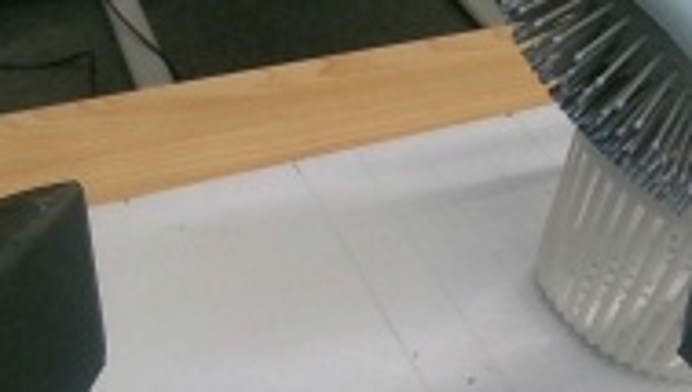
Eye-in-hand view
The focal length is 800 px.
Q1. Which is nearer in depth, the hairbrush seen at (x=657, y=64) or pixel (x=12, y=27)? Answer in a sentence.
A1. It looks like the hairbrush seen at (x=657, y=64) is nearer.

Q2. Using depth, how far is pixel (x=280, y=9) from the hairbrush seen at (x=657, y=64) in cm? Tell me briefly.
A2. Just about 154.1 cm.

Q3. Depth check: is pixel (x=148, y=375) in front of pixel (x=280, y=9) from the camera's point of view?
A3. yes

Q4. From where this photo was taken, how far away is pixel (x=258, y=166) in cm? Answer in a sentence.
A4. It's about 39.8 cm away.

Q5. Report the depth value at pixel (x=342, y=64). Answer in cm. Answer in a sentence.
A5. Its depth is about 46.9 cm.

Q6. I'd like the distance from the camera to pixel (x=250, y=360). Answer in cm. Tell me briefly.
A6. Roughly 29.3 cm.

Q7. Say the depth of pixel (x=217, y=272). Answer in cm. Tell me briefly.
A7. Approximately 32.2 cm.

